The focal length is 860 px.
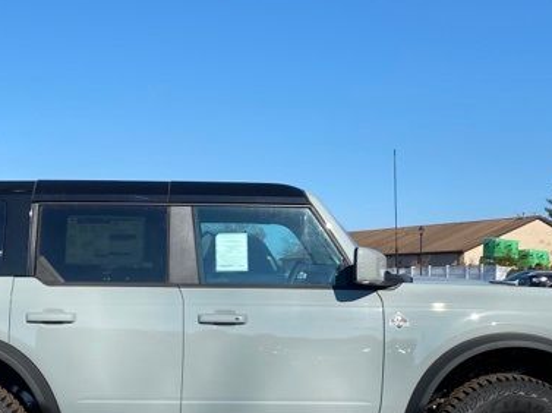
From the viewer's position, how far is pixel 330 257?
504cm

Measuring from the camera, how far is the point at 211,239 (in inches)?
198

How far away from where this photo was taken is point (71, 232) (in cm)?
495

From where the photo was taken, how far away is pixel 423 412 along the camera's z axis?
4.91 m

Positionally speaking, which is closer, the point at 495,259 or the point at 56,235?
the point at 56,235

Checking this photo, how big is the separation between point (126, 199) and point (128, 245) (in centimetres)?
27

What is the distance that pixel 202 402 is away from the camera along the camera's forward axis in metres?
4.74

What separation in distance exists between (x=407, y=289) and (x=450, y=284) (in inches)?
13.5

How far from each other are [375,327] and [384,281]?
269 mm

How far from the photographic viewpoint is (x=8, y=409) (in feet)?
15.2

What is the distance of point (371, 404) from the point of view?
4.84 meters

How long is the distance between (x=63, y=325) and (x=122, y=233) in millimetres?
646

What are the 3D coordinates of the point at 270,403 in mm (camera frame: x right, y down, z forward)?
(-32, 1099, 4761)

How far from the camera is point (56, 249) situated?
16.1 ft

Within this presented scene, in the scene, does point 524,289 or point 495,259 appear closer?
point 524,289

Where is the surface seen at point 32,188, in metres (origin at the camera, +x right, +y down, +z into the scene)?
(-1.44, -0.11, 5.04)

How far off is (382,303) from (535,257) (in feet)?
193

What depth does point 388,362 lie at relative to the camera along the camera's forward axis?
191 inches

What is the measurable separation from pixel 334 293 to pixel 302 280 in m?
0.20

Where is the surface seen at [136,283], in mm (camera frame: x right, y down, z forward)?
(-794, 439, 4860)
